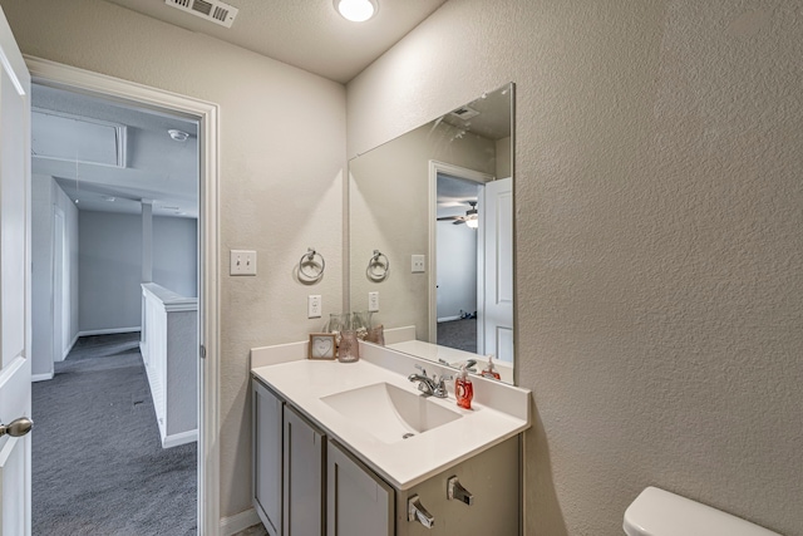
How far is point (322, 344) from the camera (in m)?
1.909
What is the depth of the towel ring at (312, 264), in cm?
194.1
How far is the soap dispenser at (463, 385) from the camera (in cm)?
126.1
